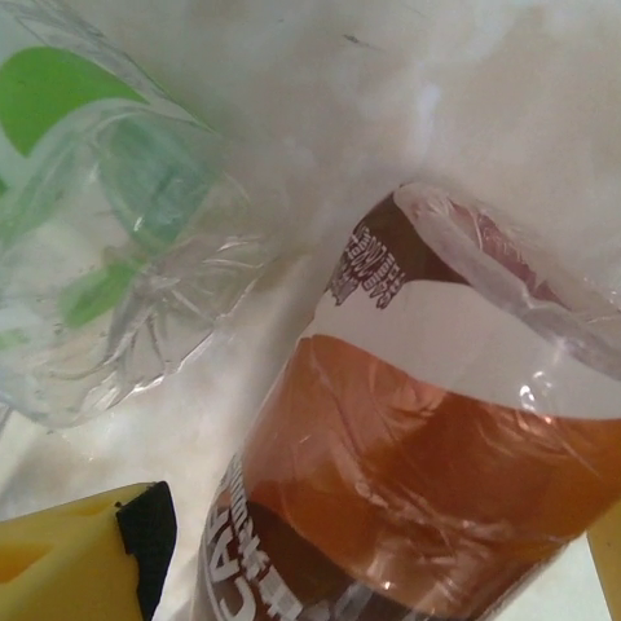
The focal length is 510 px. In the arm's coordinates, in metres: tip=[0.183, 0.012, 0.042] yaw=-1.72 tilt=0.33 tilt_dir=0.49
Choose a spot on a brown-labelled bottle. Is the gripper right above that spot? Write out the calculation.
Brown-labelled bottle: at (443, 453)
Where the gripper would land: (381, 508)
Offset right in the picture ≈ 0.013 m
Offset up in the picture ≈ 0.024 m
Picture right, in the arm's axes = (cos(yaw), sin(yaw)) = (cos(-1.72), sin(-1.72)) = (-0.149, -0.989)
Picture up, in the arm's axes = (-sin(yaw), cos(yaw)) = (0.989, -0.149)
Move = offset right * picture right + offset up * picture up = 0.013 * (-0.149, -0.989) + 0.024 * (0.989, -0.149) = (0.022, -0.016) m
New position = tip + move = (0.183, 0.012) + (0.022, -0.016) = (0.205, -0.004) m
Length of the move = sqrt(0.022^2 + (-0.016)^2) = 0.027 m
Lined up (within 0.02 m)? 0.027 >= 0.02, so no
